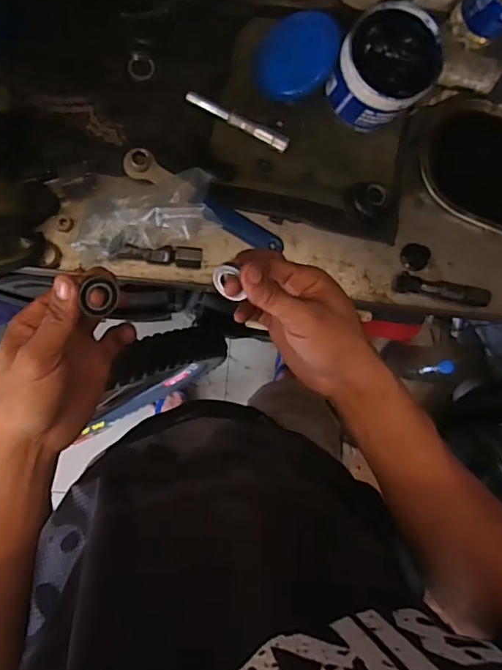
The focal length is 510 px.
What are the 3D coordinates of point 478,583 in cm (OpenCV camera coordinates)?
(16.3, 17.8, 39.2)

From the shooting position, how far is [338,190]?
566 mm

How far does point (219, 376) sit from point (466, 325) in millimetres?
637

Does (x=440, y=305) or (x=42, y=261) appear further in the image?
(x=440, y=305)

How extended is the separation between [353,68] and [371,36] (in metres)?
0.073

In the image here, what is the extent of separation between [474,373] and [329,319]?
1.175m

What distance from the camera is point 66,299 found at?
0.336 m

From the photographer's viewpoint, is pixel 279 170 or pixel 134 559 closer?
pixel 134 559

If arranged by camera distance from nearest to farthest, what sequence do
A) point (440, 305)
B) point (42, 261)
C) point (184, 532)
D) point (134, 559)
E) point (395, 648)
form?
point (395, 648)
point (134, 559)
point (184, 532)
point (42, 261)
point (440, 305)

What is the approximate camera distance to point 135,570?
30.4 cm

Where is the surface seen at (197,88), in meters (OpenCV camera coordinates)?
(-0.061, -0.282, 0.558)

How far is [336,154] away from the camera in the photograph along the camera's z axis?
1.890ft

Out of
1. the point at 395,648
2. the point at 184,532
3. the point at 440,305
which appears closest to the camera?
the point at 395,648

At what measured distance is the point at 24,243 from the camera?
19.86 inches

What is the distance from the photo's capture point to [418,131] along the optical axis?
23.47 inches

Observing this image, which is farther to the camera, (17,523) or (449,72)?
(449,72)

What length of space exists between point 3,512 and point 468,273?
0.532 metres

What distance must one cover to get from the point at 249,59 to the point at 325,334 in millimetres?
366

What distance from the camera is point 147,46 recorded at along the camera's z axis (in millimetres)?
546

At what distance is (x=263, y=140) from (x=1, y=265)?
310 mm

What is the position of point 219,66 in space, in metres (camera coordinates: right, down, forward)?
(-0.035, -0.309, 0.559)

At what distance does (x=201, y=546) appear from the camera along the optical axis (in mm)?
335

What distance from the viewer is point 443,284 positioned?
579 millimetres
